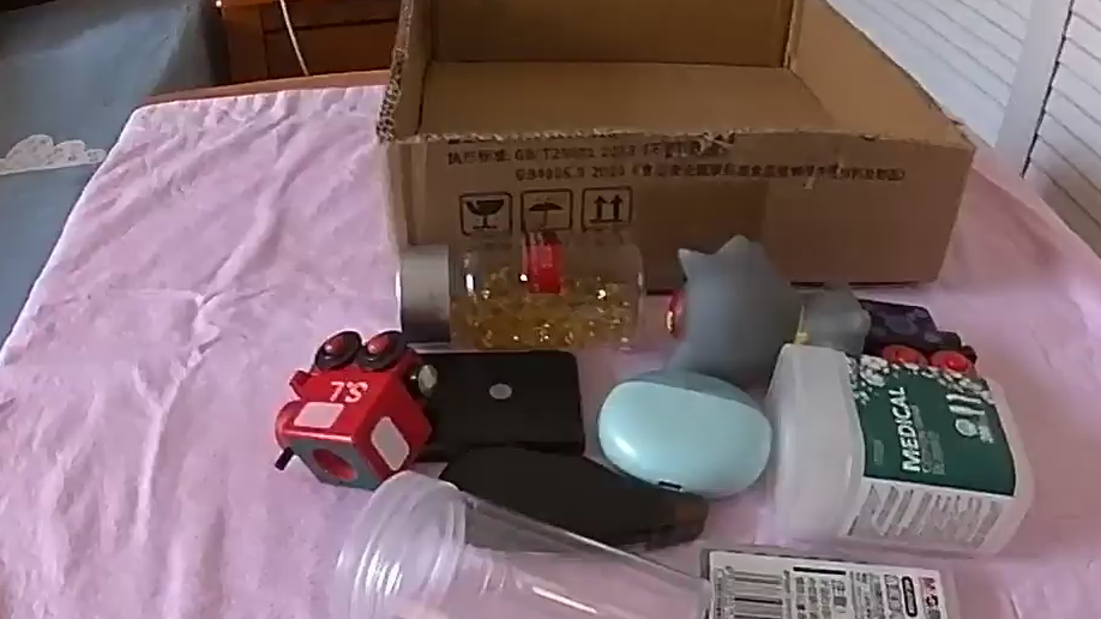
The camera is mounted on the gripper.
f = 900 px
### Suppose the image is mirrored across its horizontal midline. Is the cardboard box seen at x=754, y=146 then left or right of centre?
right

### If the red toy engine seen at x=355, y=422 were pushed sideways toward the image's middle, would it go left or right?
right

